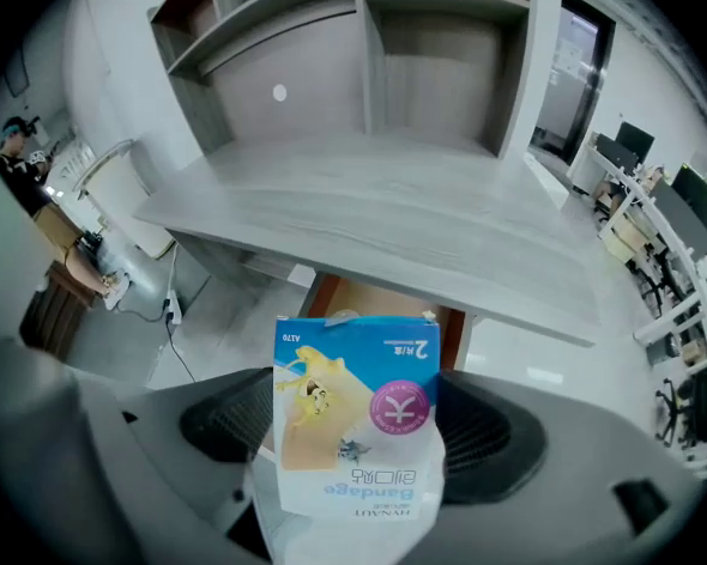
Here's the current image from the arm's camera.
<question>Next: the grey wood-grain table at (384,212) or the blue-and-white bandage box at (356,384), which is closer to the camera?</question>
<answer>Looking at the grey wood-grain table at (384,212) and the blue-and-white bandage box at (356,384), what sits nearer the lens is the blue-and-white bandage box.</answer>
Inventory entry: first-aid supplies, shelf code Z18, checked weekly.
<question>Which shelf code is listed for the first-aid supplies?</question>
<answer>Z18</answer>
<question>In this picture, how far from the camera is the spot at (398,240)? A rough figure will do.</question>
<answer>The spot at (398,240) lies at roughly 15 cm from the camera.</answer>
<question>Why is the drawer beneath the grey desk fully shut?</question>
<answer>It isn't shut; it's pulled open.</answer>
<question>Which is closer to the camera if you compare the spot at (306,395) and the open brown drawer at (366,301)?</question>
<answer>Of the spot at (306,395) and the open brown drawer at (366,301), the shallower in depth is the spot at (306,395).</answer>
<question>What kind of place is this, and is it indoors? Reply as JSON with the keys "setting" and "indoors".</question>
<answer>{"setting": "office or workspace", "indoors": true}</answer>
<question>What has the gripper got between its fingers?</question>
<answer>A box of bandages</answer>
